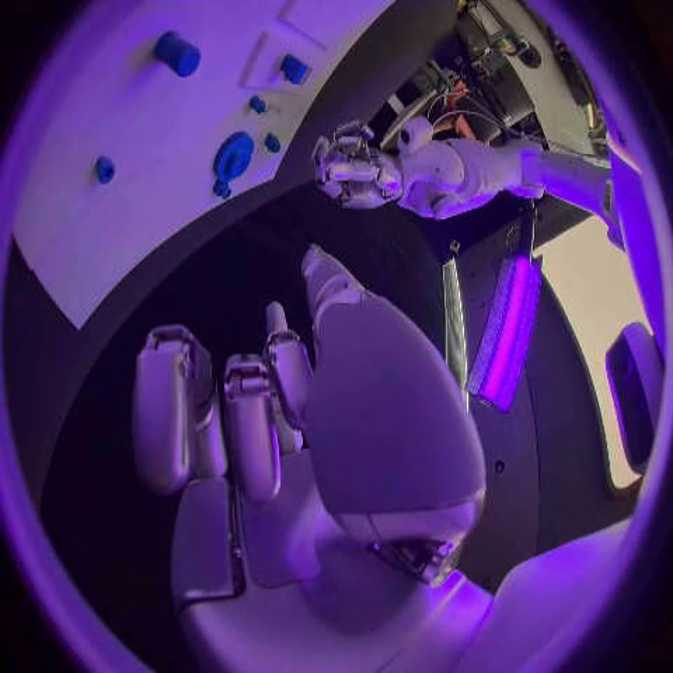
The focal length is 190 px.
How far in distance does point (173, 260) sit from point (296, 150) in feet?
0.988

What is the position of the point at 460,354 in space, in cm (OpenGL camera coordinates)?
(112.2, -12.2, -141.4)

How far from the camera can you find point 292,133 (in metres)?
0.256

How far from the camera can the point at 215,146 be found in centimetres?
15.0

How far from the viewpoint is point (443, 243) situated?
2109 millimetres

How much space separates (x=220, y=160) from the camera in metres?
0.166

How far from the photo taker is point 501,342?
377 mm

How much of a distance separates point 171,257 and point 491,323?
718 mm

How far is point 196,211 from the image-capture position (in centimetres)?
20.6

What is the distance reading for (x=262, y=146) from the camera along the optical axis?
0.736 feet

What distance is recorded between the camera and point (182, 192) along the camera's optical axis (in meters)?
0.157

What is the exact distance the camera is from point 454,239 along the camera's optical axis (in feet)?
6.694

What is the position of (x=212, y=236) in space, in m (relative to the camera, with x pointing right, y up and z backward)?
(-0.236, 0.159, -0.311)

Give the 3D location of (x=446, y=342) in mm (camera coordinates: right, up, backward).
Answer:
(1084, -47, -1586)
